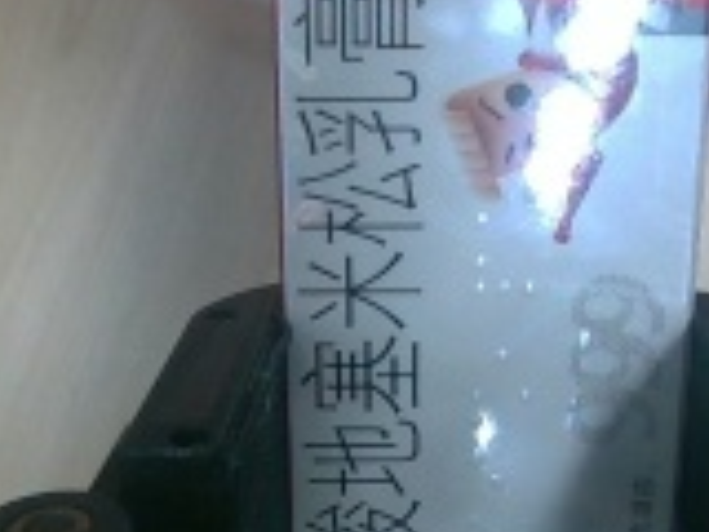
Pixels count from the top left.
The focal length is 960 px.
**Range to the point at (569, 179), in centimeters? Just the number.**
9.1

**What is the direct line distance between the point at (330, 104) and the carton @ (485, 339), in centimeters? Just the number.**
2.7

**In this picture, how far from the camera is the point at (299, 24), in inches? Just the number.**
3.6

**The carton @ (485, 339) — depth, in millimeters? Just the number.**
93

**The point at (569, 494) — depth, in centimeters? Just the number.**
9.4

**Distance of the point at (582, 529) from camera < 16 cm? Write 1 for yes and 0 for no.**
1

